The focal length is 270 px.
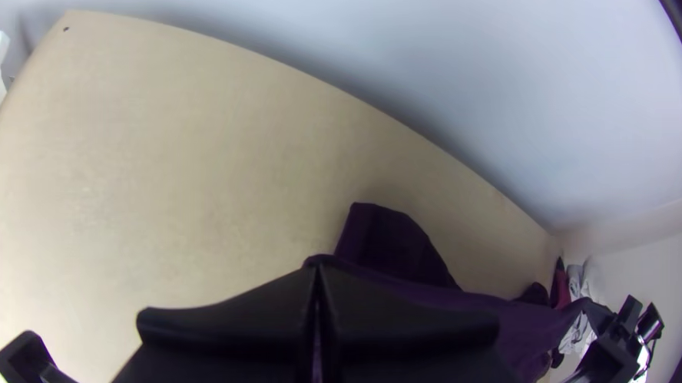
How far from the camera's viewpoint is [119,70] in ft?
0.43

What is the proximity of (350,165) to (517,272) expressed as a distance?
36.7cm

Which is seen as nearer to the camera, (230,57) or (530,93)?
(230,57)

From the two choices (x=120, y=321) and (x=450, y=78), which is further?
(x=450, y=78)

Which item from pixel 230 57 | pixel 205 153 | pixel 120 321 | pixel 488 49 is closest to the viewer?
pixel 120 321

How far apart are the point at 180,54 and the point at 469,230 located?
1.148 feet

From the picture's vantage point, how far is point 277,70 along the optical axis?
0.20 m

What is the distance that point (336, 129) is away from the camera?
220mm

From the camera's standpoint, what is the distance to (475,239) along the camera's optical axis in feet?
0.99

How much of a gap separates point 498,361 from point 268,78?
222 millimetres

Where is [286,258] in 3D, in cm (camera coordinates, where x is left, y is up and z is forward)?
(3.6, -4.5, 17.0)

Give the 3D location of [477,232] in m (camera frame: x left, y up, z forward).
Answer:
(-0.177, -0.051, 0.307)

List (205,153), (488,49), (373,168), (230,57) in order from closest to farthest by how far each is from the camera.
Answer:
(205,153)
(230,57)
(373,168)
(488,49)

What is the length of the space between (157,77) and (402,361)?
0.21 m

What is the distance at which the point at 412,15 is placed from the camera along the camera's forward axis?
0.829 feet

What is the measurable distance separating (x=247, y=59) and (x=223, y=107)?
5.4 cm

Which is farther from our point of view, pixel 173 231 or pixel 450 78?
pixel 450 78

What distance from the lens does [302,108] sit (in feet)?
0.68

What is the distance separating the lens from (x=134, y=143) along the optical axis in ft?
0.43

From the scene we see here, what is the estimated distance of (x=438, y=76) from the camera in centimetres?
33.4

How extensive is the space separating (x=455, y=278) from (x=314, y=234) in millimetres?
176

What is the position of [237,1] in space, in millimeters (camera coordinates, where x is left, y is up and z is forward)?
(119, 236, 244)

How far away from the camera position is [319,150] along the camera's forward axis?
0.674 feet
